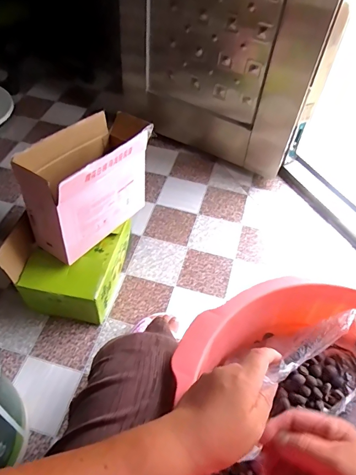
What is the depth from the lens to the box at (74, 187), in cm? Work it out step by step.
Edge pixels: (20, 192), (153, 125)
Physical size parallel to the image plane ≈ 35.2 cm
Apparent size = √((153 − 20)² + (192 − 125)²) = 149 px
Focal length ≈ 380 px
Depth = focal length × physical size ÷ apparent size = 380 × 35.2 ÷ 149 = 89.8 cm
